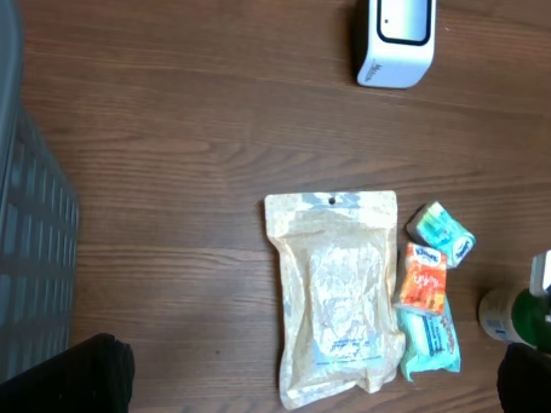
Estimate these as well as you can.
(1) From the camera's view, which way would the green lid have to be slid to move it toward the gripper, left or right?
A) left
B) right
Solution: A
(2) Would cropping away the right half of this picture keep the green lid in view?
A) no
B) yes
Solution: A
(3) The small orange carton at pixel (422, 296) would fall on which page of a book spread, left or right, if the image is printed as-is?
A) left
B) right
Solution: B
